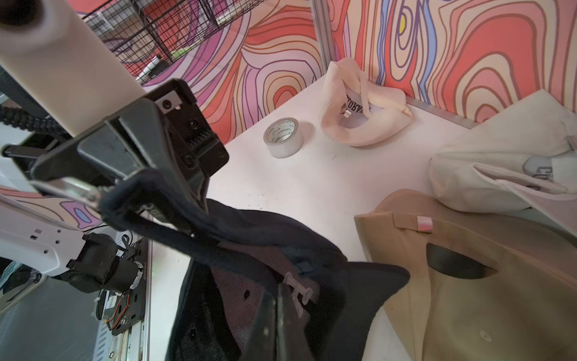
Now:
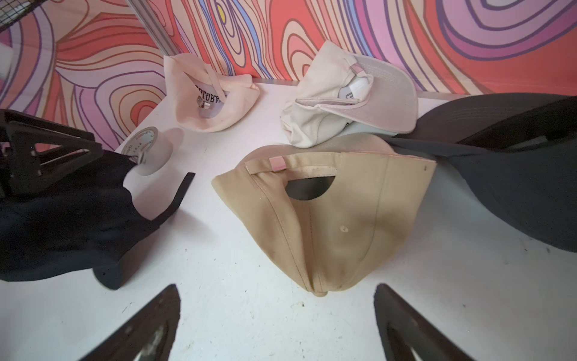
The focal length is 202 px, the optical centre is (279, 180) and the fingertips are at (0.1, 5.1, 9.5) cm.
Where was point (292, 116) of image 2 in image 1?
[456, 175]
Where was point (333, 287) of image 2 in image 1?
out of view
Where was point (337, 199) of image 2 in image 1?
[488, 299]
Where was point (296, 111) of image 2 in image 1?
[466, 174]
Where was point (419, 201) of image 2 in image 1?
out of view
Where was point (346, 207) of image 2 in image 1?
[498, 316]
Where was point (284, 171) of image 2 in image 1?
[428, 234]
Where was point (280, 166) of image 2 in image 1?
[427, 228]
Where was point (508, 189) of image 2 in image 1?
out of view
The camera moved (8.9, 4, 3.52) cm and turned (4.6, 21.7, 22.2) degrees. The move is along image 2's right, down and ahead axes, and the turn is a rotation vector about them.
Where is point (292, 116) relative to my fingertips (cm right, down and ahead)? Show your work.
In image 1: (456, 175)
Lens distortion: small
Without the rotation = (456, 175) rotated by (-4.6, -21.7, -22.2) degrees = (343, 150)
Shift in x = 343 - 292 = 51 px
Pixels from centre = 343 - 279 = 64 px
Depth = (focal length * move right - pixels from centre * move ahead) / shift = (202 * 8.9 - 64 * 3.52) / 51 = (1797.8 - 225.28) / 51 = 1572.52 / 51 = 30.8 cm
Right of the camera: about 2.1 cm
Down from the camera: about -8.9 cm
Offset = (right, down, depth) - fingertips = (2.1, -8.9, 30.8) - (0.1, 5.1, 9.5) = (2.0, -14.0, 21.3) cm
Between the fingers? no
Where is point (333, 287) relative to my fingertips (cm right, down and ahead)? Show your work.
In image 1: out of view, so can't triangulate
Depth: about 20.6 cm
Right of the camera: about 5.5 cm
Down from the camera: about 10.2 cm
Offset = (right, down, depth) - fingertips = (5.5, 10.2, 20.6) - (0.1, 5.1, 9.5) = (5.4, 5.1, 11.1) cm
Between the fingers? no
